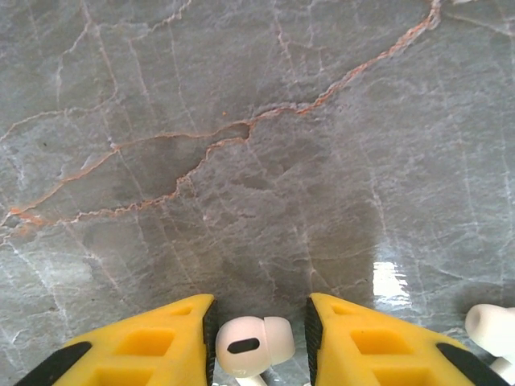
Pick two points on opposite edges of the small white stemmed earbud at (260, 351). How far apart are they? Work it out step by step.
True span ≈ 2.2 cm
Edge pixels: (216, 351), (294, 351)
Span in pixels = 294 − 216 = 78 px
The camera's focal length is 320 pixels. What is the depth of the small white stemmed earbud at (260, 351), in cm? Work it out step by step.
Distance = focal length × true span ÷ span in pixels = 320 × 2.2 ÷ 78 = 9.0 cm
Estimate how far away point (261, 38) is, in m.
0.077
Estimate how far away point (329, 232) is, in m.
0.087
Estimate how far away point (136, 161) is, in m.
0.086
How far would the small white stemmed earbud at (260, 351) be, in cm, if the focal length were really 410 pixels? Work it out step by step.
Distance = focal length × true span ÷ span in pixels = 410 × 2.2 ÷ 78 = 11.6 cm
